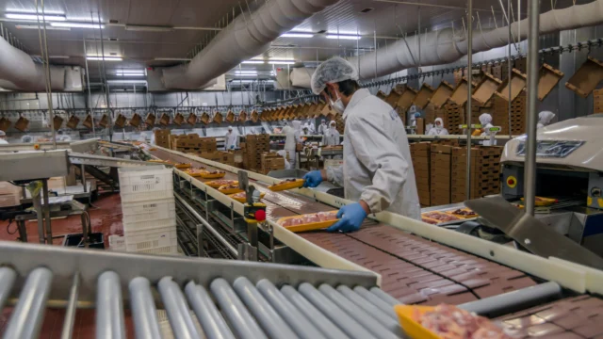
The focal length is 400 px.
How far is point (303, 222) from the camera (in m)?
1.779
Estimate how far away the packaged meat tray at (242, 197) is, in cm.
262.1
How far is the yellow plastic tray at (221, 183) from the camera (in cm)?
333.8
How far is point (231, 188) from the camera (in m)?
3.025
